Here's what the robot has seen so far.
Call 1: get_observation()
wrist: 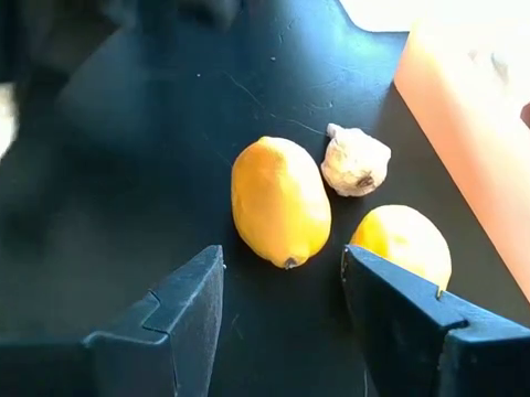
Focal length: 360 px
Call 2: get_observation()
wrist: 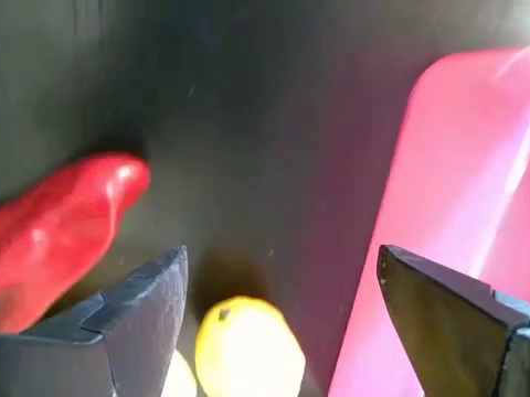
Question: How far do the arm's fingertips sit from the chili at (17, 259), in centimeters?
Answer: 8.9 cm.

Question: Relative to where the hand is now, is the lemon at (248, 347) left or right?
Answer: Left.

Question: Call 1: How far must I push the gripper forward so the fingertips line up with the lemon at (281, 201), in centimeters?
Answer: 6.8 cm.

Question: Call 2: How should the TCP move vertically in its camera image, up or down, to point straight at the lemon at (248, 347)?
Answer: Down.

